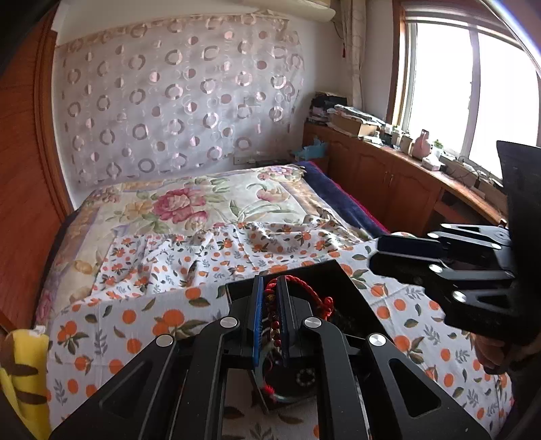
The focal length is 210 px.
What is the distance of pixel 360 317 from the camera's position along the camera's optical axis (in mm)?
187

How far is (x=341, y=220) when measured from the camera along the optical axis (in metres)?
0.90

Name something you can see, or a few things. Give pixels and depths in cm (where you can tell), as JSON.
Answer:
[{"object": "dark beaded ring", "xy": [306, 377]}, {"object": "tray", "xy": [342, 281], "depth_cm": 21.7}, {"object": "red cord bracelet", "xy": [328, 307]}]

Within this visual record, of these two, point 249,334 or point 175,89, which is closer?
point 249,334

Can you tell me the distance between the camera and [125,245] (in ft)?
2.15

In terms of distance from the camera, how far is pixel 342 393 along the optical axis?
44mm

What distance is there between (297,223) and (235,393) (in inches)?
26.64

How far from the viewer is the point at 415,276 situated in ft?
0.35

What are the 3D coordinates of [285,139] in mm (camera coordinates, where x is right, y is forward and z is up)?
(160, 1980, 924)

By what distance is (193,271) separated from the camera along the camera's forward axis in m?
0.59

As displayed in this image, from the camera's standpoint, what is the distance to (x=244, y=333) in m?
0.07

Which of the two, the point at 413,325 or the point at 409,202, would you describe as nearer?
the point at 413,325

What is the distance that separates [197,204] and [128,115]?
125.6 centimetres

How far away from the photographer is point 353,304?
199 millimetres

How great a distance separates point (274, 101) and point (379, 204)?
133.0 cm

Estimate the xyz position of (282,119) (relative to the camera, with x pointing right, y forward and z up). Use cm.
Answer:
(12.1, 184.6, 108.9)

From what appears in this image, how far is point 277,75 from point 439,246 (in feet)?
6.69

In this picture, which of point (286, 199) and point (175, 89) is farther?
point (175, 89)
